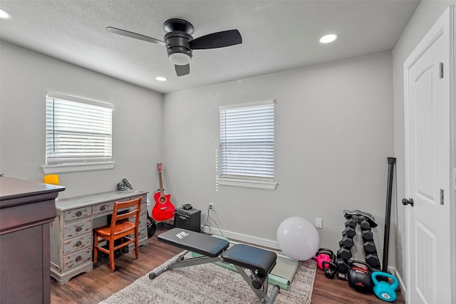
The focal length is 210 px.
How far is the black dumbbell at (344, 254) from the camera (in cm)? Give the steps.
Edges: (337, 254), (351, 254)
Physical size ~ 16.7 cm
Size in pixels = 351 - 337 = 14 px
Distance from the camera = focal length * physical size / size in pixels = 210 * 16.7 / 14 = 250.5 cm
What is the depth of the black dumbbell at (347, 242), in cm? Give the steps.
Edges: (339, 242), (353, 242)
Physical size ~ 16.7 cm
Size in pixels = 353 - 339 = 14 px
Distance from the camera = focal length * physical size / size in pixels = 210 * 16.7 / 14 = 250.5 cm
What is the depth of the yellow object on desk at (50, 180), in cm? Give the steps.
Edges: (43, 179), (59, 179)
Physical size ~ 18.8 cm
Size in pixels = 59 - 43 = 16 px
Distance from the camera = focal length * physical size / size in pixels = 210 * 18.8 / 16 = 246.8 cm
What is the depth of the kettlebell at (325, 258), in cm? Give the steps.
Edges: (323, 247), (323, 270)
Physical size ~ 28.0 cm
Size in pixels = 270 - 247 = 23 px
Distance from the camera = focal length * physical size / size in pixels = 210 * 28.0 / 23 = 255.7 cm
